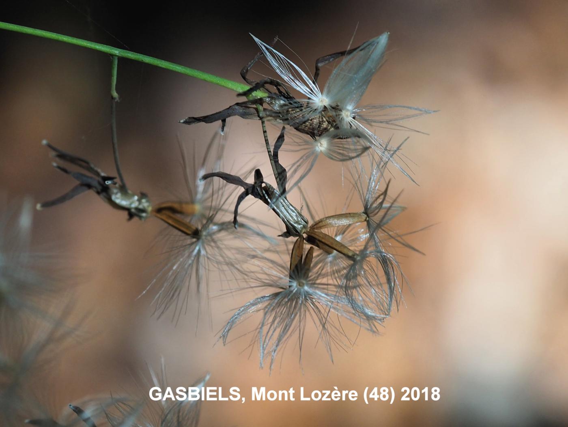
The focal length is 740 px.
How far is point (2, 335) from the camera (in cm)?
7.0
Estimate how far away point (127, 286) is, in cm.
9.5
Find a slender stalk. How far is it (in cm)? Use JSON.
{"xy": [113, 120], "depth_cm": 6.4}
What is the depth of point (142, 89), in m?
0.085
